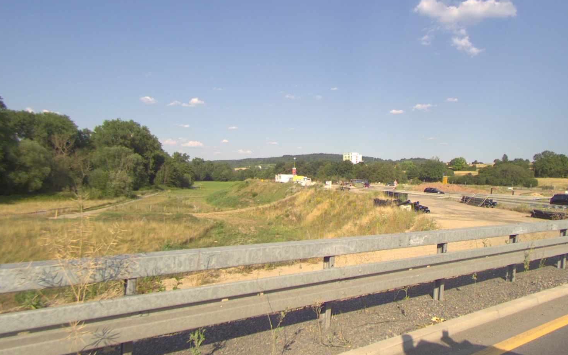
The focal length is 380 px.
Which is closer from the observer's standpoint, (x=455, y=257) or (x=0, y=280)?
(x=455, y=257)

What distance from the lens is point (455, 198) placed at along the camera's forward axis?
59.3 m

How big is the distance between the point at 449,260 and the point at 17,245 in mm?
50458

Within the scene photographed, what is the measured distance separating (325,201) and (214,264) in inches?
1659

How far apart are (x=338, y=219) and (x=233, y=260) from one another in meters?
20.6

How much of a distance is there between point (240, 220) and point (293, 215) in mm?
10360

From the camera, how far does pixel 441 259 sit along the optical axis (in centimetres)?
1127

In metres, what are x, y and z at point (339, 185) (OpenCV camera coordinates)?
(11.63, 1.72, 79.12)

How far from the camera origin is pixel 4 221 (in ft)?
209

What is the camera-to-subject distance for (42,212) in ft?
262

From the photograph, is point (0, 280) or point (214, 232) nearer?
point (0, 280)

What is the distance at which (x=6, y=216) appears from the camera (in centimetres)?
7148

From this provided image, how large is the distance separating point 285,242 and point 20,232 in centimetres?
3621

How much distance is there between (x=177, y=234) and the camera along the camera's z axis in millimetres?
56042

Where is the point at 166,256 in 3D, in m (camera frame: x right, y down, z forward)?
(-9.97, 6.47, 33.11)

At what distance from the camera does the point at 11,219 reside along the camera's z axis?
70570mm

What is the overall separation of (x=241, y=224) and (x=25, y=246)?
32054 mm

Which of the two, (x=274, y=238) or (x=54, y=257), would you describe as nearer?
(x=54, y=257)

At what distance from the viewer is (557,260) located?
7890 mm

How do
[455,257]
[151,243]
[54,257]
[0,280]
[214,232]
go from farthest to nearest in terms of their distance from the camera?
1. [214,232]
2. [151,243]
3. [54,257]
4. [0,280]
5. [455,257]

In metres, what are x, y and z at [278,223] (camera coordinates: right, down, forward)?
(-0.84, 8.10, 69.37)

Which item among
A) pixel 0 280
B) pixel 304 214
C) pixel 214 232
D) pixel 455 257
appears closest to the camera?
pixel 455 257

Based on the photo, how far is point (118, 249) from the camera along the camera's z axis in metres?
45.1
